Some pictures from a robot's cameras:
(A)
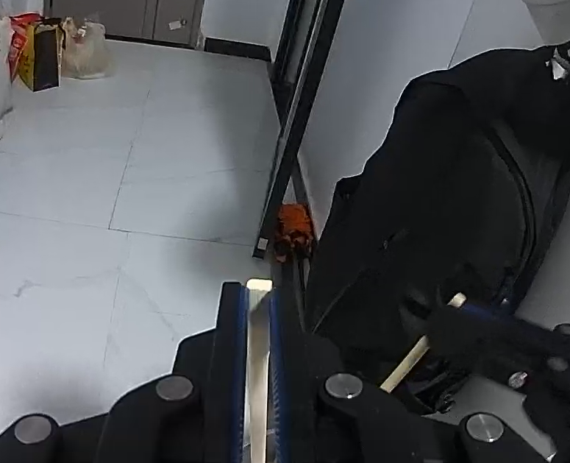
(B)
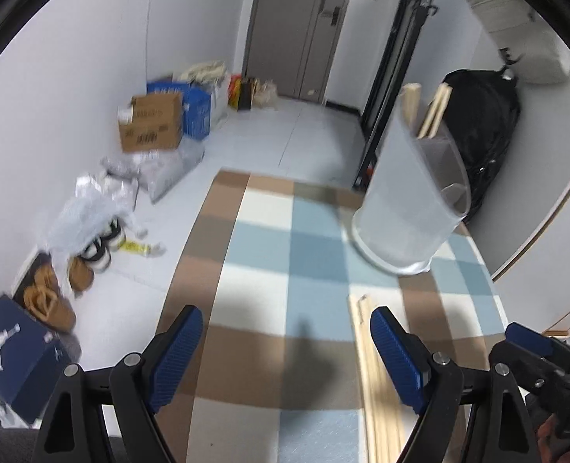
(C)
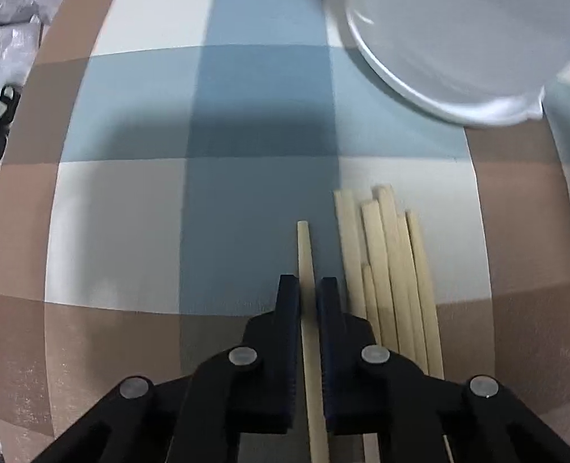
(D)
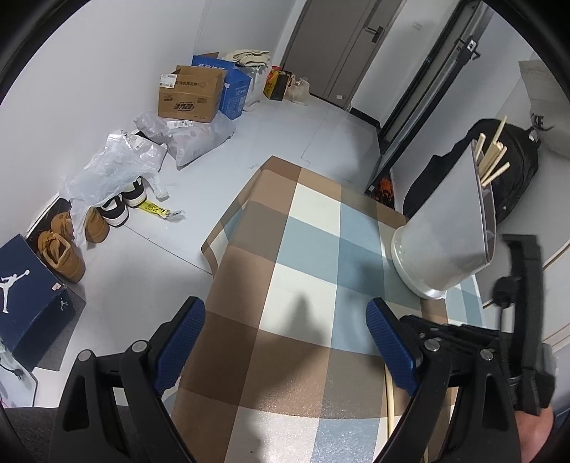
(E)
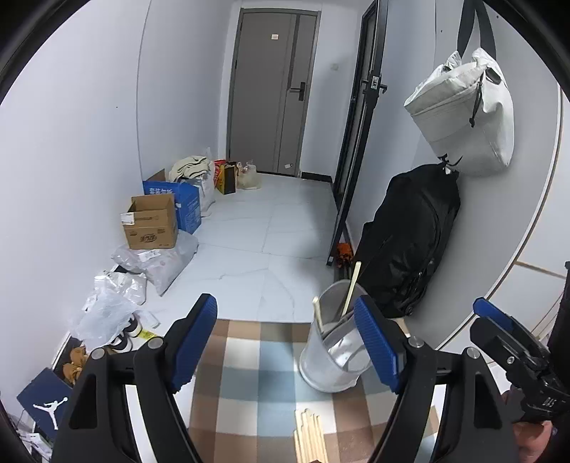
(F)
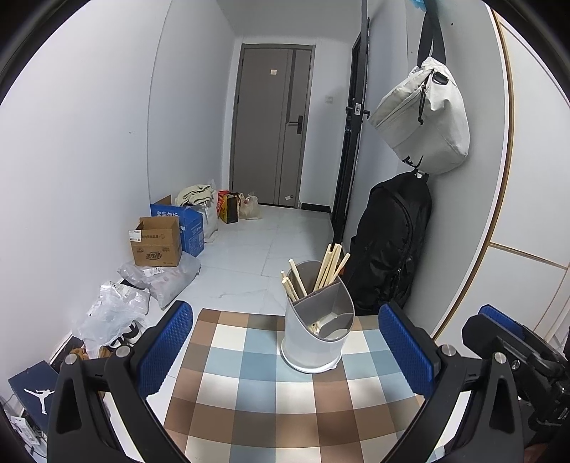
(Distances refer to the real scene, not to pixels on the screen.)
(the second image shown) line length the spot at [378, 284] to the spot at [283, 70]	242.9 cm
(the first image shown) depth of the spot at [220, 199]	132.1 cm
